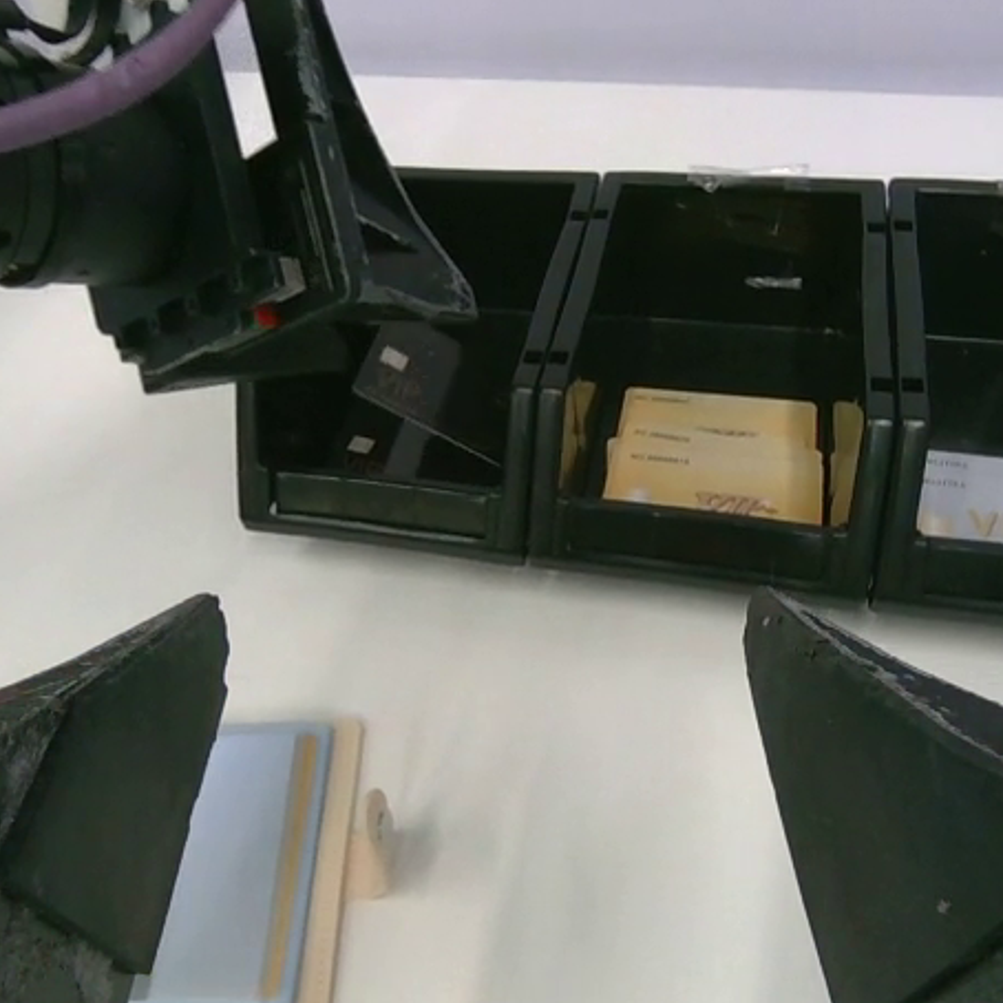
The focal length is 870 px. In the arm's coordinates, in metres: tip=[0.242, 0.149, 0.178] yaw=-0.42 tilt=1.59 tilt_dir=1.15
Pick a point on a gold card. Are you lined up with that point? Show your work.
Gold card: pixel (710, 412)
Going straight down, the gripper lands at: (563, 900)
Offset right in the picture: about 0.075 m
Offset up in the picture: about 0.202 m
Picture right, in the arm's axes = (cos(yaw), sin(yaw)) = (cos(-0.42), sin(-0.42)) = (0.913, -0.408)
Picture up, in the arm's axes = (-sin(yaw), cos(yaw)) = (0.408, 0.913)
Move = offset right * picture right + offset up * picture up = 0.075 * (0.913, -0.408) + 0.202 * (0.408, 0.913) = (0.151, 0.154) m
New position = tip + move = (0.242, 0.149) + (0.151, 0.154) = (0.393, 0.303) m
Length of the move = sqrt(0.151^2 + 0.154^2) = 0.216 m
Lined up (within 0.02 m)? 0.216 >= 0.02, so no
